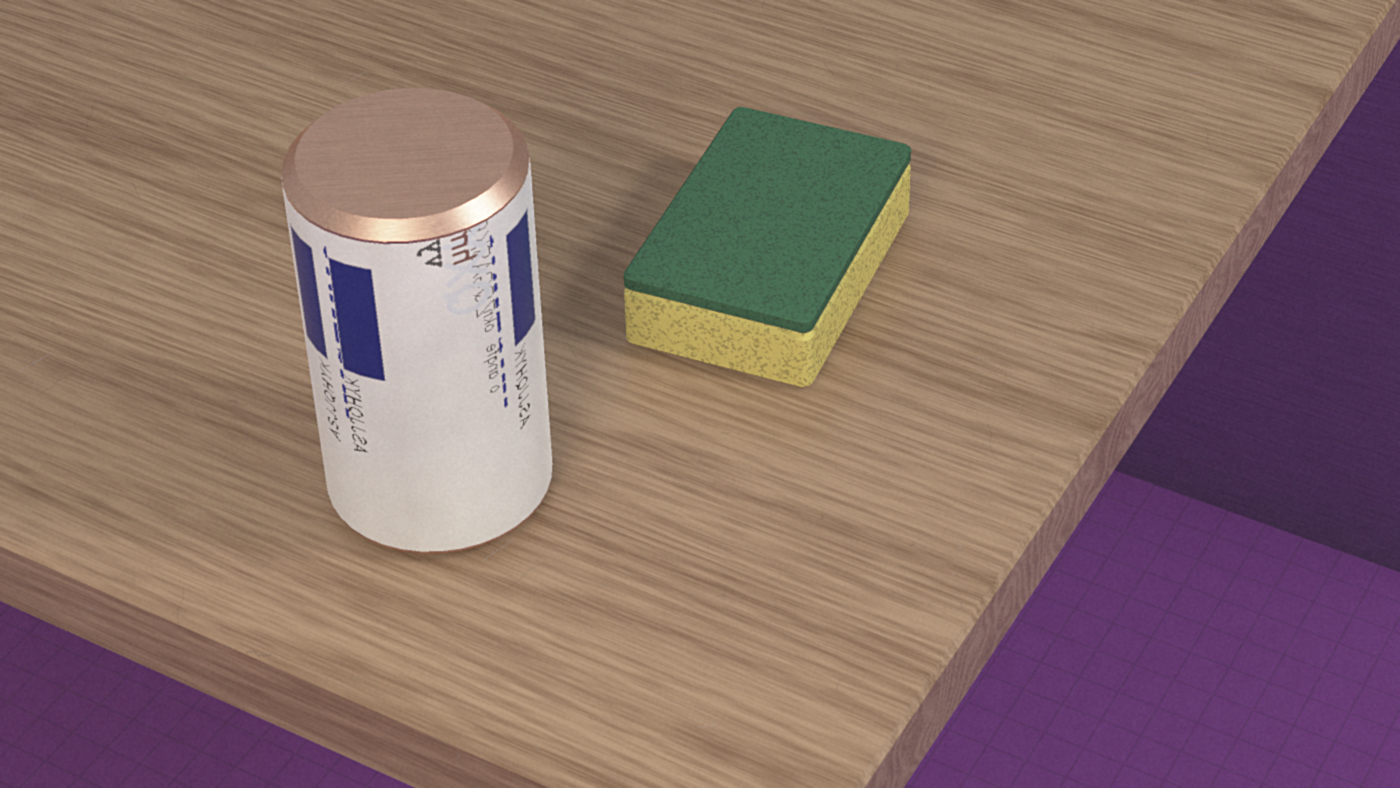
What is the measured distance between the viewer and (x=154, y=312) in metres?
0.88

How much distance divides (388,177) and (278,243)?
7.25 inches

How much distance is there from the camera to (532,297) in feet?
2.49

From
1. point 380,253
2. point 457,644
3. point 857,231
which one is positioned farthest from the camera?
point 857,231

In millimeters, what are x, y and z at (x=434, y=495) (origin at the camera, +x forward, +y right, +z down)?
(776, -74, 28)

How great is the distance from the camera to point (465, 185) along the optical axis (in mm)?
725

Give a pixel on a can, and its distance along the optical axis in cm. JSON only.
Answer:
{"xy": [421, 316], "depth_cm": 73.2}

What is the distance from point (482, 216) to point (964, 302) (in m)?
0.21

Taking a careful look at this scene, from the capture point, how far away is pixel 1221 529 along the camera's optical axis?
5.431ft

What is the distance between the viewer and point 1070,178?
922 mm

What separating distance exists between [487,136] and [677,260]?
0.12m

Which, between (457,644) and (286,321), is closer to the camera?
(457,644)

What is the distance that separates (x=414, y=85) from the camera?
3.177 ft

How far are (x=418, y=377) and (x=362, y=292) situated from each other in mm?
31

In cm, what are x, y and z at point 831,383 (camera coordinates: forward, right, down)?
(84.8, 4.0, -0.3)

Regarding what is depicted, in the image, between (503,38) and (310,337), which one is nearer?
(310,337)

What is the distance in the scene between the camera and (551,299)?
88.0 cm

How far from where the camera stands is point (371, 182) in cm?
72.7
